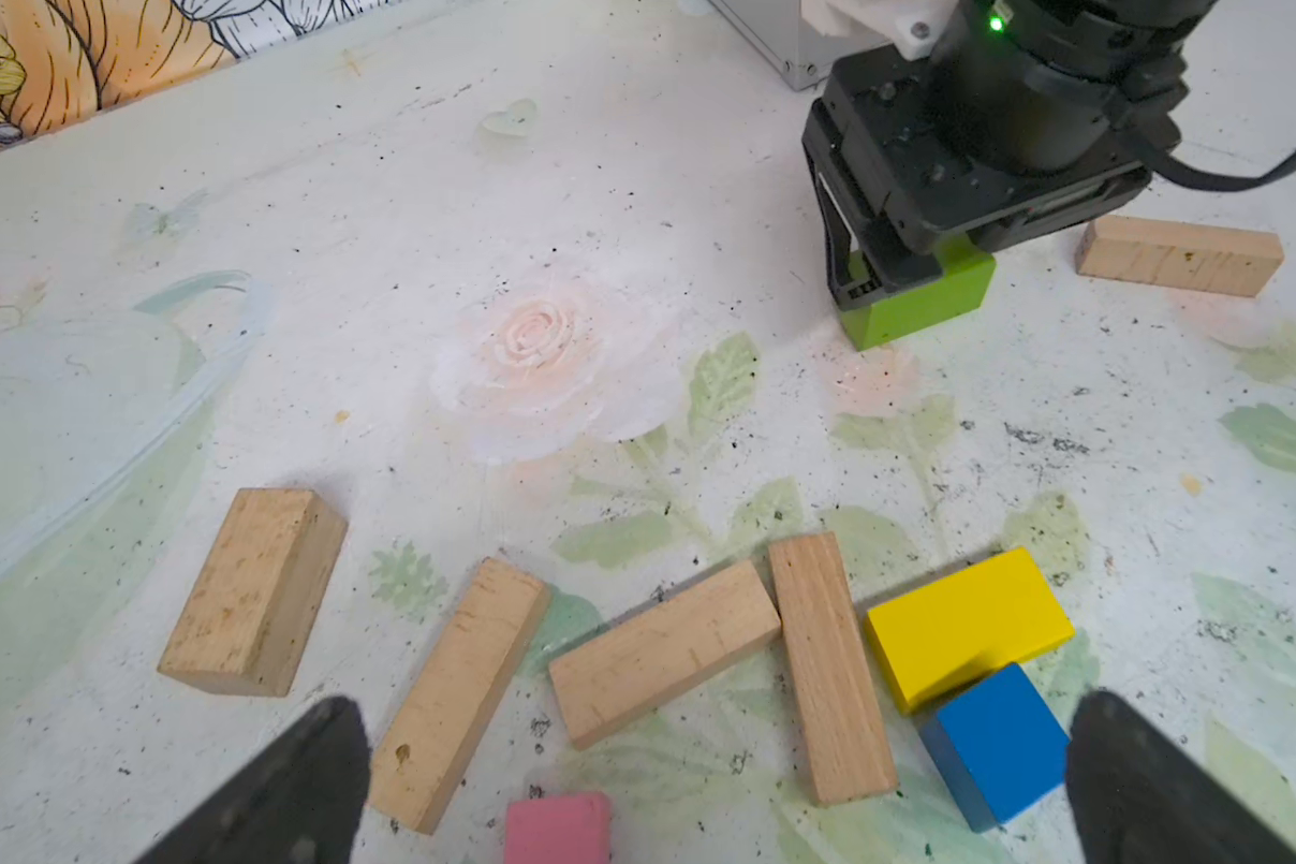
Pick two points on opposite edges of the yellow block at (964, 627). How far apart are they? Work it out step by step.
True size ≈ 6.1 cm
Edges: (881, 665), (1049, 590)
Apparent size = sqrt((1049 - 881)^2 + (665 - 590)^2) = 184 px
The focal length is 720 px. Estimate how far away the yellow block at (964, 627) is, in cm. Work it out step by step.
Distance from the camera = focal length * true size / apparent size = 720 * 6.1 / 184 = 23.9 cm
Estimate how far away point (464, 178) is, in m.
0.402
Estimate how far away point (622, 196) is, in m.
0.386
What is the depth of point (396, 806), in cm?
21.7
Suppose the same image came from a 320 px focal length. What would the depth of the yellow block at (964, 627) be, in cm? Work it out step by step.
Distance from the camera = focal length * true size / apparent size = 320 * 6.1 / 184 = 10.6 cm
